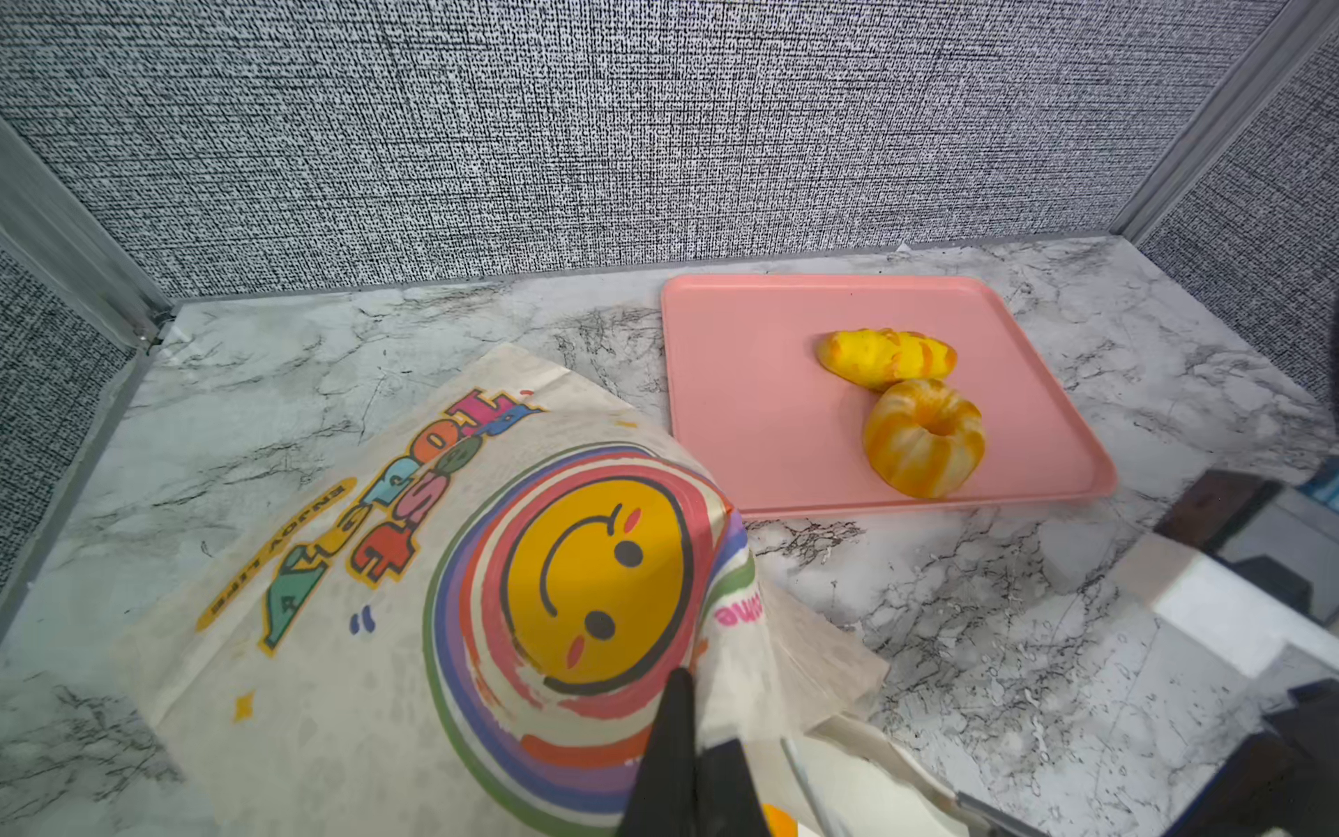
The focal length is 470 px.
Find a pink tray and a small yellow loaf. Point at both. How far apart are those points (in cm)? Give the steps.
Pink tray: at (769, 416), depth ≈ 40.6 cm
Small yellow loaf: at (876, 358), depth ≈ 41.6 cm
Difference in the image plane ≈ 10.8 cm
Depth difference = 41.6 - 40.6 = 1.0 cm
Total distance = √(difference in the image plane² + depth difference²) = √(10.8² + 1.0²) = 10.8 cm
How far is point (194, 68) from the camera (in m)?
0.343
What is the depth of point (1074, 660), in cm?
32.2
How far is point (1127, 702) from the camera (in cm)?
30.9
